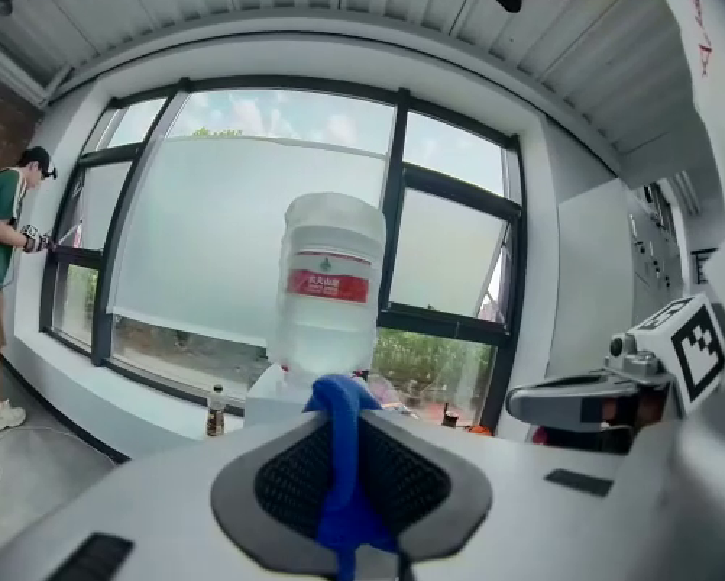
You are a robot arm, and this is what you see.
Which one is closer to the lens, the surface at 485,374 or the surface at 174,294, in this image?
surface at 174,294
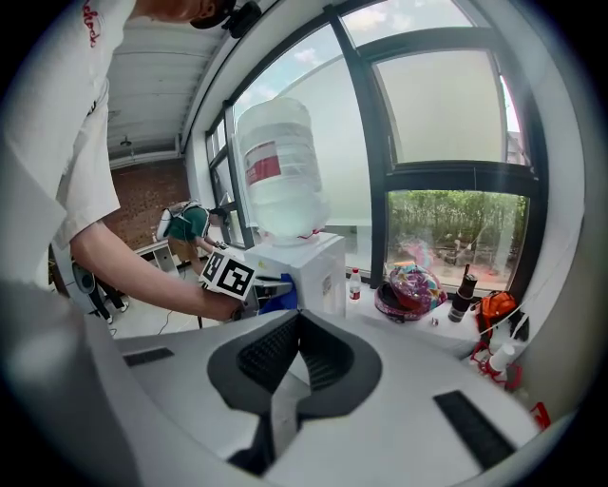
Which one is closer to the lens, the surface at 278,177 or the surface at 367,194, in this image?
surface at 278,177
